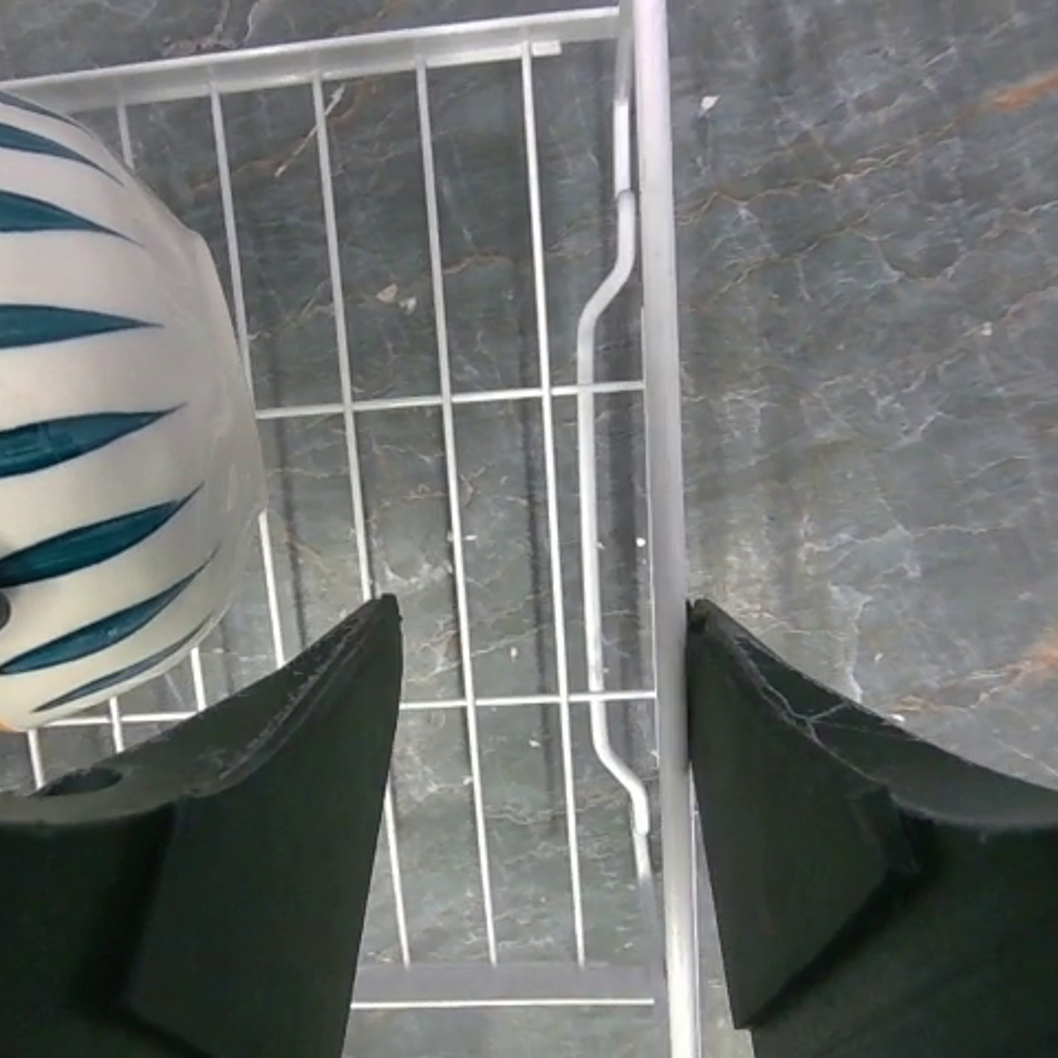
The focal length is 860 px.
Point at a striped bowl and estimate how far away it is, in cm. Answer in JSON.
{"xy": [45, 375], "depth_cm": 11.5}
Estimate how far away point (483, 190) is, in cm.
26.0
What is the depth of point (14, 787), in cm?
30.7
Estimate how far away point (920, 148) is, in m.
0.250
